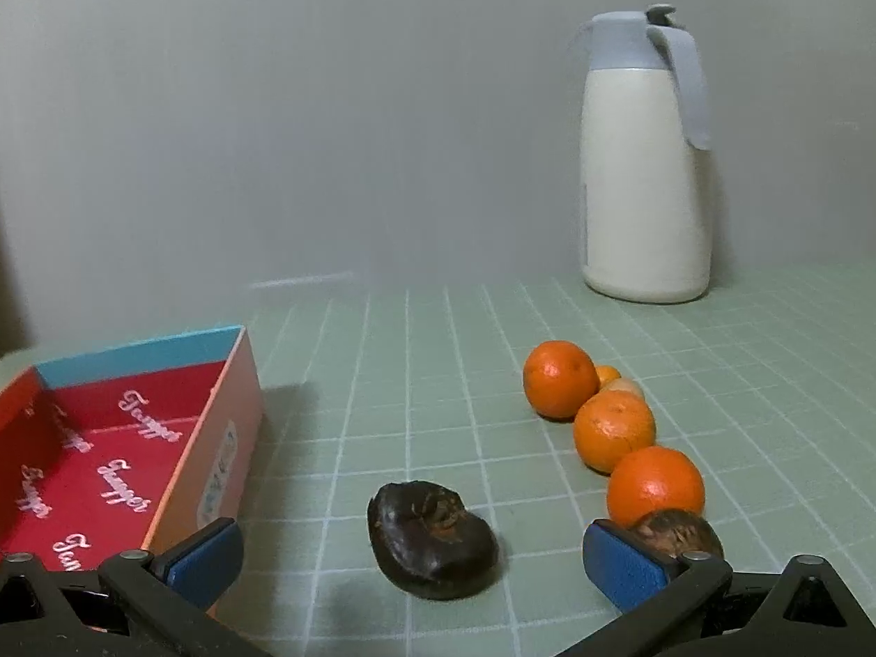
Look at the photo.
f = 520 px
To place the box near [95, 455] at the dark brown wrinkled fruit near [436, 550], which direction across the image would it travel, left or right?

right

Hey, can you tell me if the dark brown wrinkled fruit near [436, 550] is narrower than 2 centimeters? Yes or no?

no

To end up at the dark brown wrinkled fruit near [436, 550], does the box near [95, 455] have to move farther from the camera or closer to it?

closer

